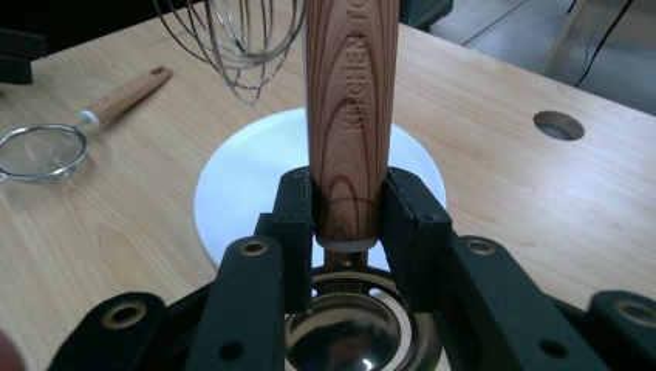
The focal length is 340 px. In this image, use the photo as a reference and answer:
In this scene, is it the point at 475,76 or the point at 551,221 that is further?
the point at 475,76

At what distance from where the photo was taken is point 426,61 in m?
0.429

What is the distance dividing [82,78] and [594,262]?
55.8 cm

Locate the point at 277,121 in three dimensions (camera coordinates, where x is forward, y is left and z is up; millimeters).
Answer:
(335, 49, 64)

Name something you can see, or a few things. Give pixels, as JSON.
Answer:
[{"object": "metal bowl", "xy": [351, 328]}]

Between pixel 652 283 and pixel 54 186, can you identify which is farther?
pixel 54 186

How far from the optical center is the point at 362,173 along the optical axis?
9.3 cm

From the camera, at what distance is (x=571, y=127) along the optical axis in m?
0.347

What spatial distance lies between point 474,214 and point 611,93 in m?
1.685

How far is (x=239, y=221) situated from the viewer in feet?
0.851

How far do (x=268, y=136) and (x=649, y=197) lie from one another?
0.339m

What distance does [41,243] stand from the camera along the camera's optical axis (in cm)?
25.9

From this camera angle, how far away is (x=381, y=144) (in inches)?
3.66

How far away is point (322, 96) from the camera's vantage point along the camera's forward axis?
8.8 centimetres

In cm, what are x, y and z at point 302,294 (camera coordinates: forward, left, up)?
(7.8, 0.6, -2.5)

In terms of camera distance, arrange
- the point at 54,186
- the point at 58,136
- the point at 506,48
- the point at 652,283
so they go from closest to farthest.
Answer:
1. the point at 652,283
2. the point at 54,186
3. the point at 58,136
4. the point at 506,48

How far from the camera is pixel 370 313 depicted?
0.285 feet
